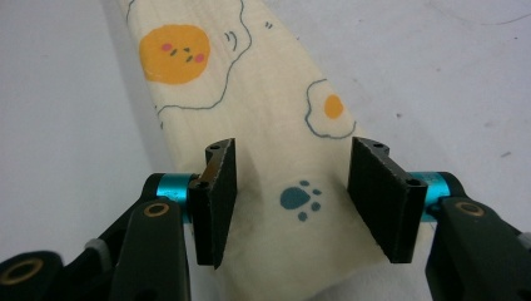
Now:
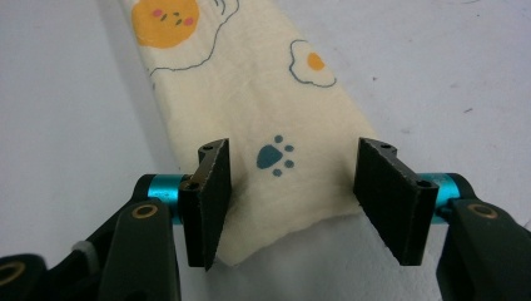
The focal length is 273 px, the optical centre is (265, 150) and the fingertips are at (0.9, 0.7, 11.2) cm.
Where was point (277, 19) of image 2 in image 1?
[293, 58]
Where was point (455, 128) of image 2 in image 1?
[490, 176]
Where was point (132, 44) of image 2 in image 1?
[141, 75]
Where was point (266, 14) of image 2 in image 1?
[280, 52]
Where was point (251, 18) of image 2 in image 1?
[264, 56]
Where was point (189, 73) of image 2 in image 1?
[200, 114]
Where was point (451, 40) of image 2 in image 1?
[485, 69]
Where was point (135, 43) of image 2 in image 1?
[144, 77]
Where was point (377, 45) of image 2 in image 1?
[401, 75]
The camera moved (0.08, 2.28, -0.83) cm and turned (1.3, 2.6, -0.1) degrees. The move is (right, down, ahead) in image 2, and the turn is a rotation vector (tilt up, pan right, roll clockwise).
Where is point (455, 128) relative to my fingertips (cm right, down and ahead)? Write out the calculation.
In image 1: (490, 176)
Lens distortion: small
Corrected for the turn = (490, 176) rotated by (-1.3, -2.6, 0.1) degrees = (470, 182)
Shift in y = 182 - 128 = 54 px
Pixels from centre = 182 - 150 = 32 px
Depth = (focal length * move down - pixels from centre * move ahead) / shift = (273 * 2.28 - 32 * (-0.83)) / 54 = (622.44 - (-26.56)) / 54 = 649 / 54 = 12.0 cm
Right of the camera = (x - centre x) * depth / focal length = (455 - 265) * 12.0 / 273 = 8.4 cm
Down from the camera = (y - centre y) * depth / focal length = (128 - 150) * 12.0 / 273 = -1.0 cm
From the fingertips = (right, down, depth) - fingertips = (8.4, -1.0, 12.0) - (0.9, 0.7, 11.2) = (7.5, -1.7, 0.8) cm
Would closing now pinch that exact spot? no
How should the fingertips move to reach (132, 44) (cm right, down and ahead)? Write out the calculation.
In image 1: (141, 75)
Lens distortion: small
Corrected for the turn = (141, 75) rotated by (-1.3, -2.6, 0.1) degrees = (127, 80)
Shift in y = 80 - 44 = 36 px
Pixels from centre = 80 - 150 = -70 px
Depth = (focal length * move down - pixels from centre * move ahead) / shift = (273 * 2.28 - (-70) * (-0.83)) / 36 = (622.44 - 58.1) / 36 = 564.34 / 36 = 15.7 cm
Right of the camera = (x - centre x) * depth / focal length = (132 - 265) * 15.7 / 273 = -7.6 cm
Down from the camera = (y - centre y) * depth / focal length = (44 - 150) * 15.7 / 273 = -6.1 cm
From the fingertips = (right, down, depth) - fingertips = (-7.6, -6.1, 15.7) - (0.9, 0.7, 11.2) = (-8.5, -6.8, 4.5) cm
Would closing now pinch that exact spot? no
